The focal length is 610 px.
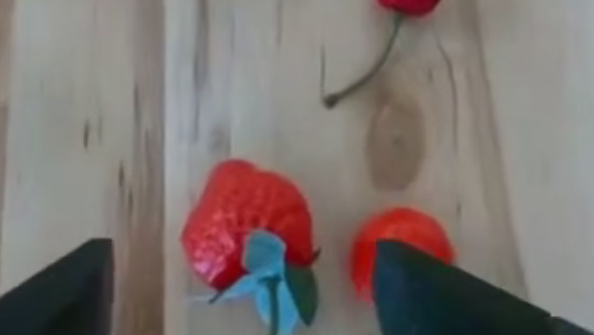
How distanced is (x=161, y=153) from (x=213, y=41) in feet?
0.120

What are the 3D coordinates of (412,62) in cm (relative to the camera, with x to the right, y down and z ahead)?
(3.3, -3.1, 18.4)

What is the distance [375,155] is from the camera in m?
0.176

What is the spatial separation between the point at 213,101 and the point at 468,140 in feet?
0.243

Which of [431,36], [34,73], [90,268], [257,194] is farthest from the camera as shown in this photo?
[431,36]

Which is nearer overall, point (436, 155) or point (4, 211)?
point (4, 211)

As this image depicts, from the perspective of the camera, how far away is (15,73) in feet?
0.531

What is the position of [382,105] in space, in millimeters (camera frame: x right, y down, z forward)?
(24, -18, 180)

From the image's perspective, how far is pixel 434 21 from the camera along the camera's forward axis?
18.8cm

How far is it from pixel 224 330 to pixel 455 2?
0.118 metres

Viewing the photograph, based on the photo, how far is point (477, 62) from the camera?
0.617 ft

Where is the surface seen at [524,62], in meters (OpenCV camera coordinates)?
(0.066, -0.031, 0.191)

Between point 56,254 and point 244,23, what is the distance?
85 millimetres

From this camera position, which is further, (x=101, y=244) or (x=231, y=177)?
(x=231, y=177)

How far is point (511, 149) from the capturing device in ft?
0.604

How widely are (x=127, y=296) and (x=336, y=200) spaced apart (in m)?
0.063

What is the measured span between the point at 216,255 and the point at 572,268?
0.102m

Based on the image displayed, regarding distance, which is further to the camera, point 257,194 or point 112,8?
point 112,8

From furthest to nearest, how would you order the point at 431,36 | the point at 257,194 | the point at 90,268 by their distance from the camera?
the point at 431,36
the point at 257,194
the point at 90,268

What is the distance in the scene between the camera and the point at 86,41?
0.168m

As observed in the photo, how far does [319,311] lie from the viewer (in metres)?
0.165

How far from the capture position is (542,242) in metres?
0.180

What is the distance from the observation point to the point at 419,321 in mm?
93
